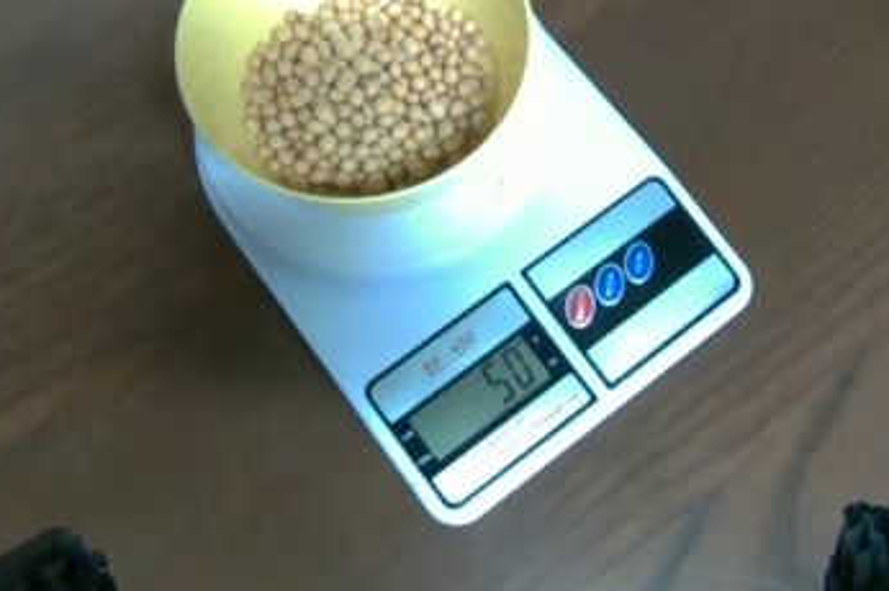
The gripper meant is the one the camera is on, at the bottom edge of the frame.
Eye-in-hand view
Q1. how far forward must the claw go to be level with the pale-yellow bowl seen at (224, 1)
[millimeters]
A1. approx. 237 millimeters

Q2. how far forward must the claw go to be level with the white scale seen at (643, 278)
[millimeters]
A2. approx. 217 millimeters

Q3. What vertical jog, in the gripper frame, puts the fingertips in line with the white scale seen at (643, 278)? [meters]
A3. 0.068 meters down

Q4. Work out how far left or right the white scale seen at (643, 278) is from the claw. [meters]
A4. 0.068 meters to the right

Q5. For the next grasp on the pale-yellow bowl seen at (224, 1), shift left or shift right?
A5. left

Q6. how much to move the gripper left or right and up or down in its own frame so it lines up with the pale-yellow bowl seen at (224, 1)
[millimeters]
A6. 86 millimeters to the left and 31 millimeters up

